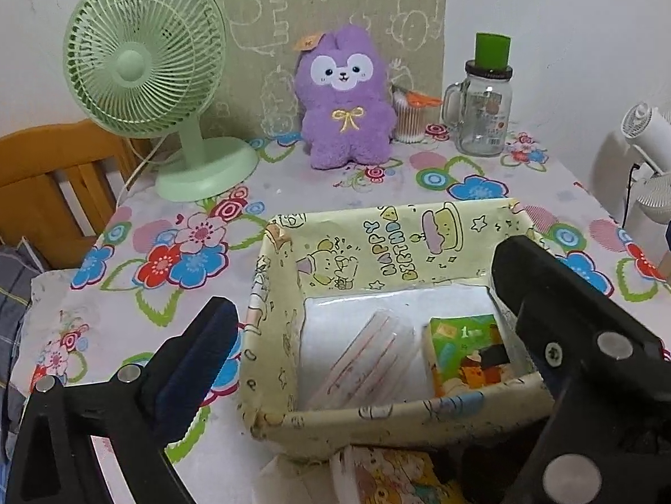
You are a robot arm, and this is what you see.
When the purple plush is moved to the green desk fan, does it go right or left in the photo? left
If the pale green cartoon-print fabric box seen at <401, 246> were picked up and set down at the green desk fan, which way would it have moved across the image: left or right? left
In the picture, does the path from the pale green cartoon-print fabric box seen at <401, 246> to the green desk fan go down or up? up
